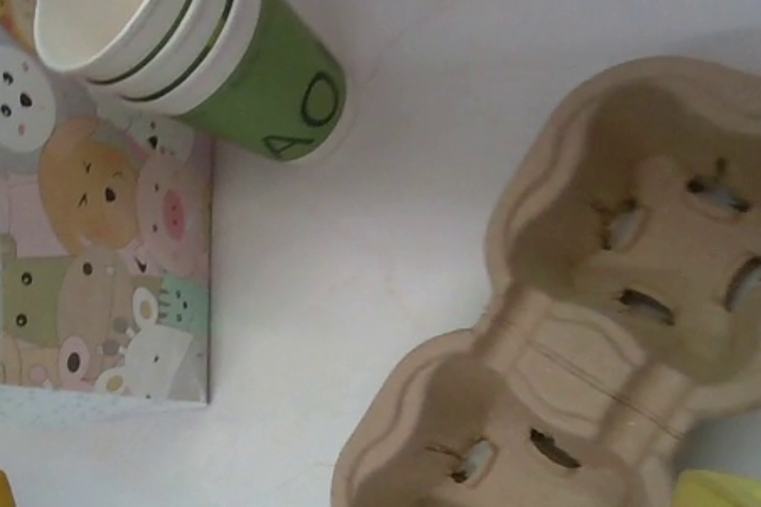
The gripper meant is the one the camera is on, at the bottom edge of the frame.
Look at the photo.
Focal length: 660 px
You're trying to reach the pulp cup carrier at column 605, row 369. Move left or right? Reply in plain English.
For alignment with the pulp cup carrier at column 605, row 369, the direction of travel is right.

find the forward offset of the pulp cup carrier at column 605, row 369 from the fingertips along the tool axis
No need to be exact. Reply in plain English.
Depth-wise, along the approach, the pulp cup carrier at column 605, row 369 lies in front of the fingers by 4 inches.

